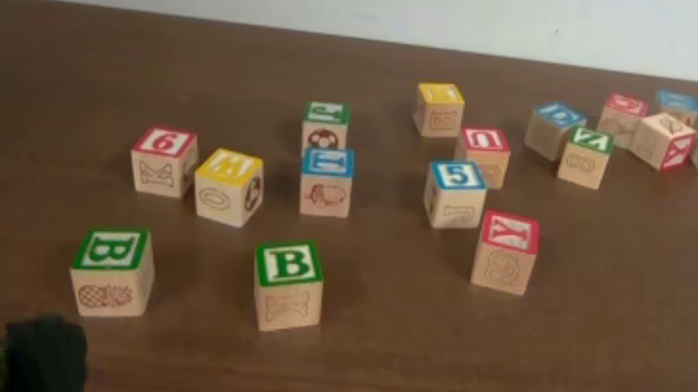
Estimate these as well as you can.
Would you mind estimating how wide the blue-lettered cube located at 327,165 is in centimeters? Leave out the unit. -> 2.9
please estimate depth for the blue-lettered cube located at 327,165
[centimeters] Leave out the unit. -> 37.1
